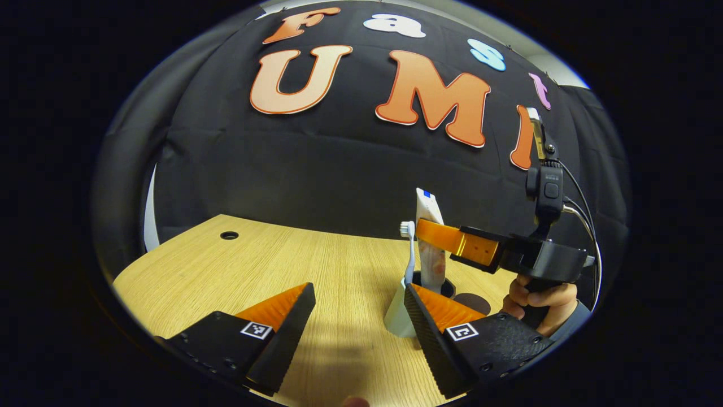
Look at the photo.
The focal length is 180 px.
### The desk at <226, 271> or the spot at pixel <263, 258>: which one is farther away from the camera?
spot at pixel <263, 258>

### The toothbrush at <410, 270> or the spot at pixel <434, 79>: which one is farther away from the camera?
spot at pixel <434, 79>

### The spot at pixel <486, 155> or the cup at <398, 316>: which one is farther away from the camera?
spot at pixel <486, 155>

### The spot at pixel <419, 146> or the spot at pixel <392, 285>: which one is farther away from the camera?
spot at pixel <419, 146>

